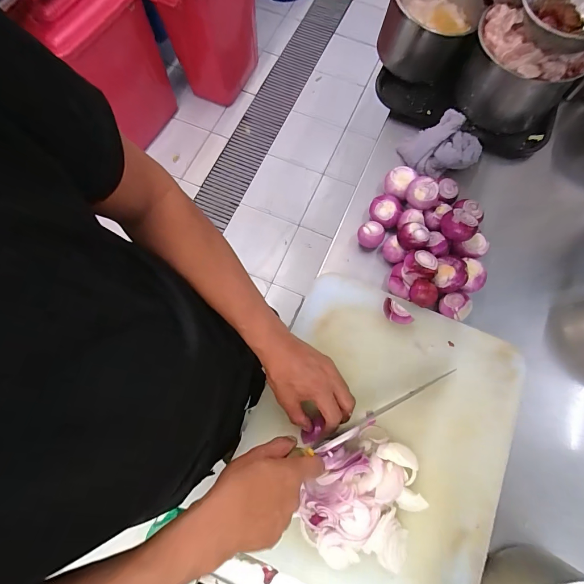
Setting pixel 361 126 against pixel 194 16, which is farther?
pixel 361 126

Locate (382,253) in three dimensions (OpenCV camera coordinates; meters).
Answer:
(0.154, -0.067, 0.556)

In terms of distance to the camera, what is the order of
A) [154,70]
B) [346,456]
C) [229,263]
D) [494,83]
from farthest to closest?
[154,70]
[494,83]
[346,456]
[229,263]

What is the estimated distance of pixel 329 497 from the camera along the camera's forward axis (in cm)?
41.9

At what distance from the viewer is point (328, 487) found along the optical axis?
0.425 meters

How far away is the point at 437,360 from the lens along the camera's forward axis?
1.584 feet

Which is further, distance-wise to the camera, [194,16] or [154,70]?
[154,70]

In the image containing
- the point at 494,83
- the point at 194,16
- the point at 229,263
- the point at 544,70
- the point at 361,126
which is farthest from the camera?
the point at 361,126

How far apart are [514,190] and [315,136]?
48.10 inches

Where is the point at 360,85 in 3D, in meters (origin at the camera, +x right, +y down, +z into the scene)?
(0.358, -1.071, 1.694)

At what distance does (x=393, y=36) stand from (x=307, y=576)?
0.878 m

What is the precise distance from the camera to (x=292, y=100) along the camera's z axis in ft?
6.099

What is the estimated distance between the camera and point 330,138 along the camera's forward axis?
5.253 feet

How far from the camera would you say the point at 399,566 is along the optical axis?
0.415 metres

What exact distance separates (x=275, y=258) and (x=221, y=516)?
4.281 feet

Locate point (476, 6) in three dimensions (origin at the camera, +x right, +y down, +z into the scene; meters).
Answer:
(0.343, -0.530, 0.591)

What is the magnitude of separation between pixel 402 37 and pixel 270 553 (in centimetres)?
85.7

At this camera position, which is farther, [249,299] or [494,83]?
[494,83]

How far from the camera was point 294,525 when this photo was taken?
0.430m

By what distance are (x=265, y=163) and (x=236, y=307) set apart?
1.426 metres

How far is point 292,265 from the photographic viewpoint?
5.002 ft

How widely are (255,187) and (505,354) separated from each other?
1464 mm

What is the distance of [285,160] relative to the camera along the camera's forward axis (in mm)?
1636
